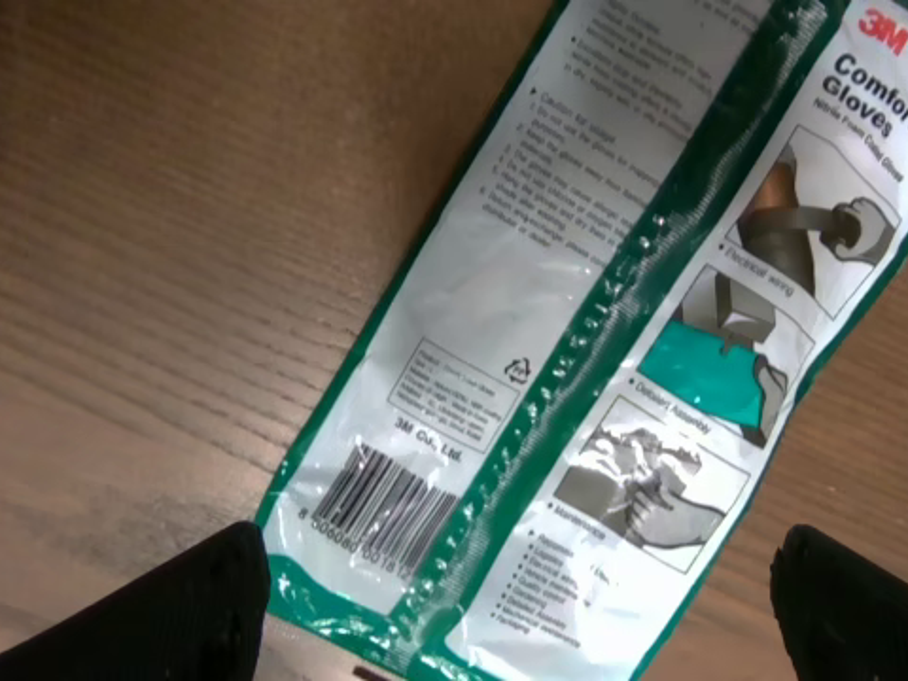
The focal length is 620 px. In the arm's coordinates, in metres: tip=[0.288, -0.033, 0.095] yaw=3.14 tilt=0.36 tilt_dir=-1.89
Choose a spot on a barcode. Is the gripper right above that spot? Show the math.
Barcode: pixel (381, 513)
Going straight down, the gripper lands at: (478, 415)
Offset right in the picture ≈ -0.031 m
Offset up in the picture ≈ -0.032 m
Picture right, in the arm's axes = (cos(yaw), sin(yaw)) = (cos(3.14), sin(3.14)) = (-1.000, 0.002)
Picture up, in the arm's axes = (-sin(yaw), cos(yaw)) = (-0.002, -1.000)
Move = offset right * picture right + offset up * picture up = -0.031 * (-1.000, 0.002) + (-0.032) * (-0.002, -1.000) = (0.031, 0.032) m
Target = tip + move = (0.288, -0.033) + (0.031, 0.032) = (0.319, -0.001) m
Distance to move = sqrt(0.031^2 + 0.032^2) = 0.045 m
Lined up (within 0.02 m)? 0.045 >= 0.02, so no
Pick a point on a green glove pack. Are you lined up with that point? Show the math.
Green glove pack: pixel (729, 142)
Going straight down, the gripper lands at: (478, 415)
Offset right in the picture ≈ 0.072 m
Offset up in the picture ≈ 0.081 m
Picture right, in the arm's axes = (cos(yaw), sin(yaw)) = (cos(3.14), sin(3.14)) = (-1.000, 0.002)
Picture up, in the arm's axes = (-sin(yaw), cos(yaw)) = (-0.002, -1.000)
Move = offset right * picture right + offset up * picture up = 0.072 * (-1.000, 0.002) + 0.081 * (-0.002, -1.000) = (-0.072, -0.081) m
Target = tip + move = (0.288, -0.033) + (-0.072, -0.081) = (0.216, -0.114) m
Distance to move = sqrt((-0.072)^2 + (-0.081)^2) = 0.108 m
Lined up (within 0.02 m)? 0.108 >= 0.02, so no
